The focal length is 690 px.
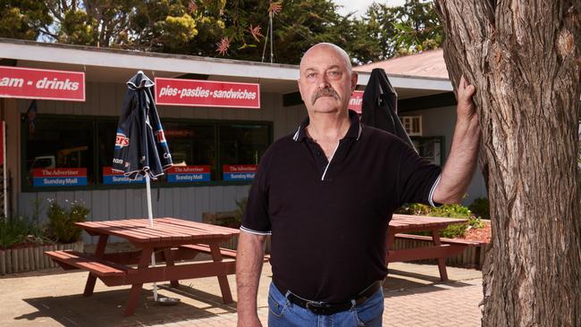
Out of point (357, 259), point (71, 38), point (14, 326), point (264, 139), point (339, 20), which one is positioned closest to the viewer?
point (357, 259)

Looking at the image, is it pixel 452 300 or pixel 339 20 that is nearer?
pixel 452 300

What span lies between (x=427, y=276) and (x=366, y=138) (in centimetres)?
673

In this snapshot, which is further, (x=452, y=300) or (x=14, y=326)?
(x=452, y=300)

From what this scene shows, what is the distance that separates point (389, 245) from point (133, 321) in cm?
328

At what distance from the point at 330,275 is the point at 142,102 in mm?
5515

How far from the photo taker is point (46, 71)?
8930 mm

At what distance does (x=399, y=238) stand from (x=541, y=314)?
8129 mm

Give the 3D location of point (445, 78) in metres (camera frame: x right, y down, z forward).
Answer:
(3.12, -1.72, 13.95)

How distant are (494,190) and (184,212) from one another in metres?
11.4

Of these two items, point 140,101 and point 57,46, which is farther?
point 57,46

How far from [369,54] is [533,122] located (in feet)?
97.0

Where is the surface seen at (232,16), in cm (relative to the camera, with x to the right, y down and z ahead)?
(-43, -109, 512)

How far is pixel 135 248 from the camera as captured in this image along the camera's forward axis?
11852 millimetres

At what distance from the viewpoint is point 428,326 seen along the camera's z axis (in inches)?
253

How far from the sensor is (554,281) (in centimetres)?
222

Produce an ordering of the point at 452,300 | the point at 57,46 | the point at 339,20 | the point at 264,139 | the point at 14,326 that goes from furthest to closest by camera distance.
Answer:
the point at 339,20, the point at 264,139, the point at 57,46, the point at 452,300, the point at 14,326

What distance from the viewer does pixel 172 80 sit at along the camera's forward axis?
10016 mm

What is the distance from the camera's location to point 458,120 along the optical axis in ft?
7.90

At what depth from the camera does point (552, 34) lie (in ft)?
7.24

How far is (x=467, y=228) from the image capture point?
1089cm

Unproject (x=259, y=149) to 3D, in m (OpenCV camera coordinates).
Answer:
(-0.64, -0.29, 14.46)

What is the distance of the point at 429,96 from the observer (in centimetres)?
1520
